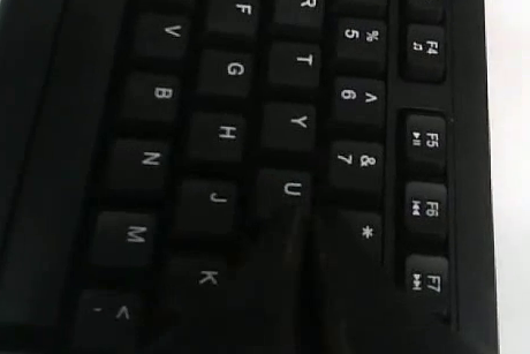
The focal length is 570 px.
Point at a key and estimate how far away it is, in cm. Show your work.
Pixel: (122, 245)
Edges: (93, 237), (153, 243)
Size in pixels = sqrt((153 - 93)**2 + (243 - 237)**2) = 60 px
True size ~ 1.4 cm
Depth = focal length * true size / size in pixels = 570 * 1.4 / 60 = 13.3 cm
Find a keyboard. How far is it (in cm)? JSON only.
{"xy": [229, 46], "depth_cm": 16.2}
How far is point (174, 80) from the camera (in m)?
0.155
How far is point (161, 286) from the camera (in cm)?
13.6
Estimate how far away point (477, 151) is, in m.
0.158
